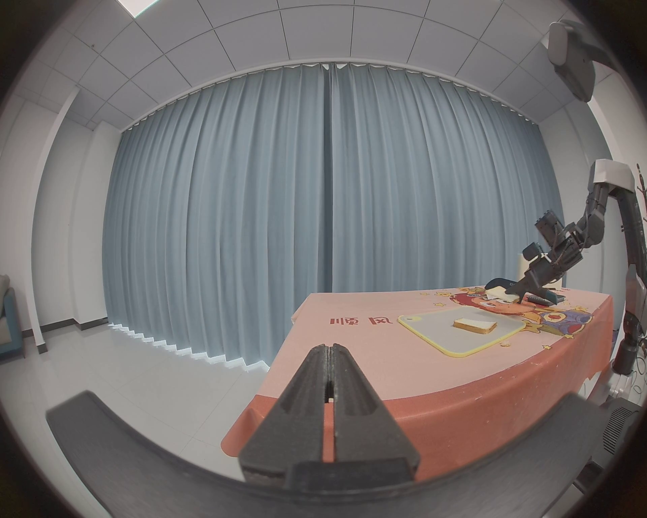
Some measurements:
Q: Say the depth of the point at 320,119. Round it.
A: Around 1.2 meters
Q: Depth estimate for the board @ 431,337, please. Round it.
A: Around 0.3 meters
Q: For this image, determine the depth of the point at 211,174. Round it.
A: Around 1.2 meters
